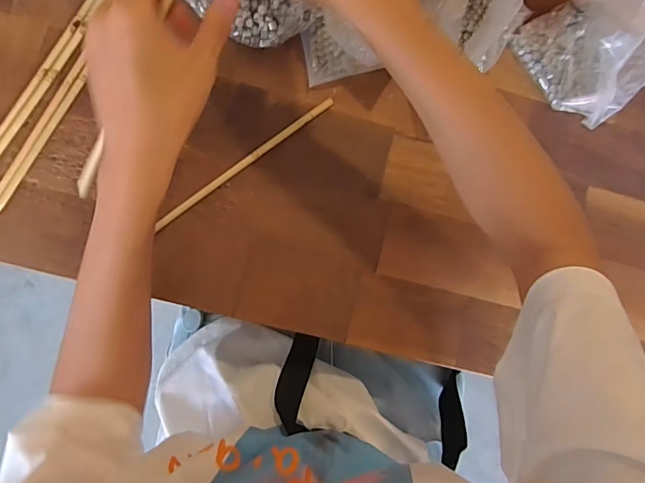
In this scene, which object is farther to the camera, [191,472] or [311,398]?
[311,398]

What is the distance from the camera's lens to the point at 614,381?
255 mm

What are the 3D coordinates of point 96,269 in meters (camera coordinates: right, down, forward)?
(-0.164, 0.020, 0.329)

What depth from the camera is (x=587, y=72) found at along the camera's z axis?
47.6cm

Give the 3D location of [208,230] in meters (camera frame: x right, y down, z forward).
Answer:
(-0.110, -0.011, 0.437)

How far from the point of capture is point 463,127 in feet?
1.056

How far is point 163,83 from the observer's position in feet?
0.943

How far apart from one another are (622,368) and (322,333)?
257 millimetres

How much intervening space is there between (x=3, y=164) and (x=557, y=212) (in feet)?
1.553

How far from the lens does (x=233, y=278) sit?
44.1 centimetres

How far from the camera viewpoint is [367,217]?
46.2 cm

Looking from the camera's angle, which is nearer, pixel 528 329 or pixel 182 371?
pixel 528 329

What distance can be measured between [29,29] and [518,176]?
1.510 feet

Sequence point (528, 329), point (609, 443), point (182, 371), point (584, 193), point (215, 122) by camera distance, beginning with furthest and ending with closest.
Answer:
1. point (182, 371)
2. point (584, 193)
3. point (215, 122)
4. point (528, 329)
5. point (609, 443)

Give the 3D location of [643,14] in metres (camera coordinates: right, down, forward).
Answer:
(0.304, -0.216, 0.429)

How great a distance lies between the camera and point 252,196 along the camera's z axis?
1.464 feet

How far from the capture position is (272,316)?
1.463ft

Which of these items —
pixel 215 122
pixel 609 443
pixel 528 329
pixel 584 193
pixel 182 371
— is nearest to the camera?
pixel 609 443

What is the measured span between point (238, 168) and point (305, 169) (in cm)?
6.6

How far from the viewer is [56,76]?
0.429 meters

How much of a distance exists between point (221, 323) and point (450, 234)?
31.4 cm

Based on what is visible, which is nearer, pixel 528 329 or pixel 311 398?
pixel 528 329

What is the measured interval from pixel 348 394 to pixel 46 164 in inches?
14.84
